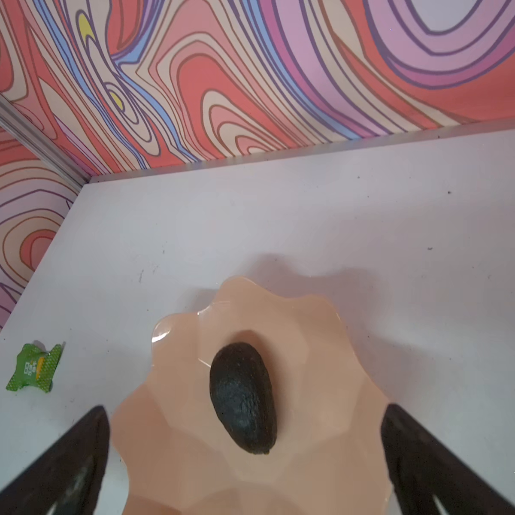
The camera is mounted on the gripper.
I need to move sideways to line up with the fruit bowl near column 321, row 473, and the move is 69 mm to the right.
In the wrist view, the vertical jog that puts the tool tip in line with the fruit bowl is 176 mm down.
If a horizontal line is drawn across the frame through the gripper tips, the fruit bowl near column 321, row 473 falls below it.
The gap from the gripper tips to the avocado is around 182 mm.
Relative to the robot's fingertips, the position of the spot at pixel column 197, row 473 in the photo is lower.
